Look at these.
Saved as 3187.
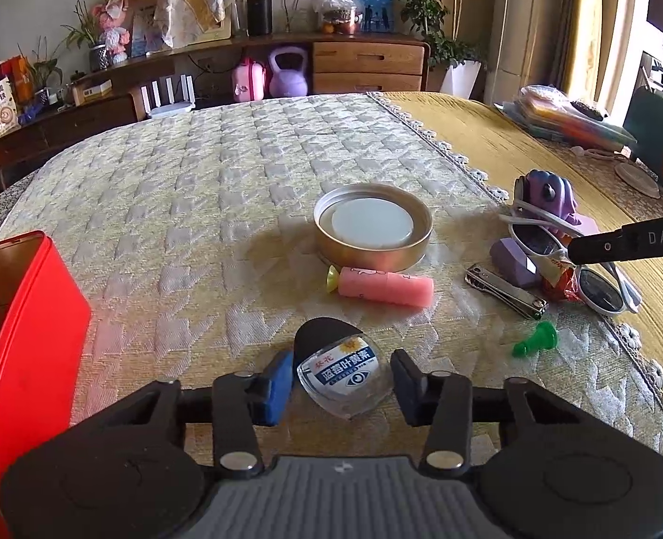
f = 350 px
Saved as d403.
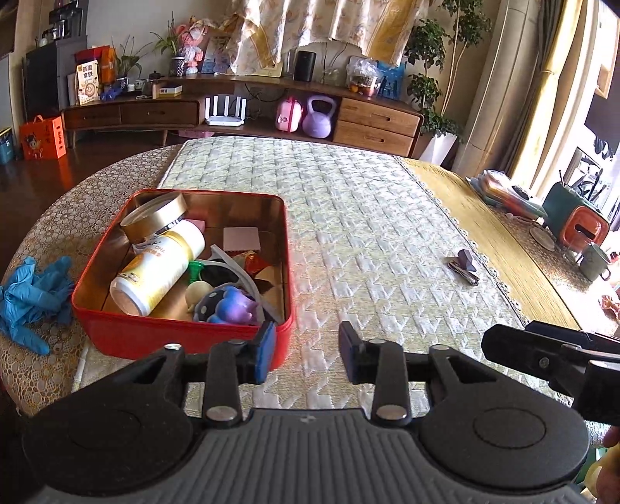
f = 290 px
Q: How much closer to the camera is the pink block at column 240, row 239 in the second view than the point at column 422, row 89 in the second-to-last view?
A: 1.111 metres
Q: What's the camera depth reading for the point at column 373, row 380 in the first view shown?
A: about 0.144 metres
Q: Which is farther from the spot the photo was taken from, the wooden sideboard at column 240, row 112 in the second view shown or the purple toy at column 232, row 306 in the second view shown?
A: the wooden sideboard
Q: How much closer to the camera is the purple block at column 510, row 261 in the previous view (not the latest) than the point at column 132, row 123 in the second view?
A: 1.278 metres
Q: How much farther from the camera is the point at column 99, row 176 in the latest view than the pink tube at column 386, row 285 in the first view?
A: 0.238 metres
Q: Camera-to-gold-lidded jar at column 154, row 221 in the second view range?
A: about 0.248 metres
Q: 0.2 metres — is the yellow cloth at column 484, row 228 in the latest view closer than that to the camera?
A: no
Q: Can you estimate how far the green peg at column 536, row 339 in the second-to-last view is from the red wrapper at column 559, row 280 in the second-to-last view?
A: about 0.054 metres
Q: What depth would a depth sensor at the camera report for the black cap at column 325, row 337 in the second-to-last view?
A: about 0.161 metres
